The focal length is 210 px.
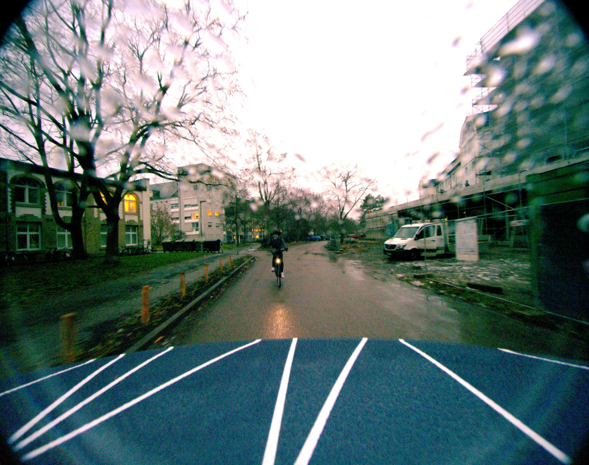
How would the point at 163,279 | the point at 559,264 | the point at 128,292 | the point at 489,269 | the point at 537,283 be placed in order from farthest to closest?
the point at 489,269 → the point at 163,279 → the point at 128,292 → the point at 537,283 → the point at 559,264

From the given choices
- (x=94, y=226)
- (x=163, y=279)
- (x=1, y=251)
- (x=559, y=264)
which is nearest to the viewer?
(x=559, y=264)

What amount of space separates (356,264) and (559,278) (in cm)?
892

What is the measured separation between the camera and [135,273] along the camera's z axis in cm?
921

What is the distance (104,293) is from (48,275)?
5708 millimetres

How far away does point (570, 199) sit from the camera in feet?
13.2

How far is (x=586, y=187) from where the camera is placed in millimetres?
3801

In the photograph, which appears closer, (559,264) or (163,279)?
(559,264)

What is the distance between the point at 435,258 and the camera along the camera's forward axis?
13.6m

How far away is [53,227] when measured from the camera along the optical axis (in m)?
17.2

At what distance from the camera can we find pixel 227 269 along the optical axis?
32.5ft

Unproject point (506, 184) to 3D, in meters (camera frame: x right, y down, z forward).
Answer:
(17.59, -4.16, 17.22)

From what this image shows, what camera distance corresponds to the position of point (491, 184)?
18456mm

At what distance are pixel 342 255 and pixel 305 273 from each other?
24.8 ft

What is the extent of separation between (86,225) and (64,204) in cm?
229

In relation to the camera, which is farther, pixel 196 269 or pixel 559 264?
pixel 196 269

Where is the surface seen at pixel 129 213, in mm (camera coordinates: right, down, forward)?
(-18185, -2383, 22597)

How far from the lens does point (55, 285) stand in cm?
718

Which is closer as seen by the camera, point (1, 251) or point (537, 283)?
point (537, 283)

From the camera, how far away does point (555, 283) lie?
3.31 m

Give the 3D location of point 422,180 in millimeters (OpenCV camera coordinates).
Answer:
(46054, -19623, 75117)

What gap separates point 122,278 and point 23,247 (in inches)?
776

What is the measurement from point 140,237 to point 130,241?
1.00 metres
